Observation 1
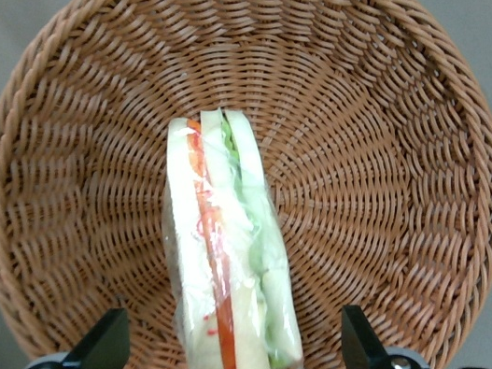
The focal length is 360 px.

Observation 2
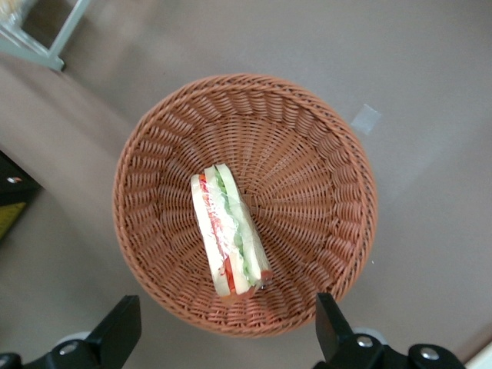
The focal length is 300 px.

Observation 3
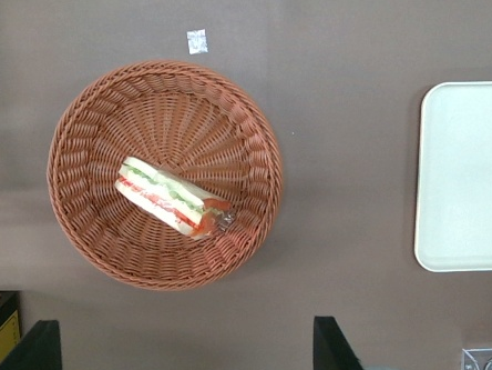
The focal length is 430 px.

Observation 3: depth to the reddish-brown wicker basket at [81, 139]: 541 millimetres
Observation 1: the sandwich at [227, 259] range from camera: 158 millimetres
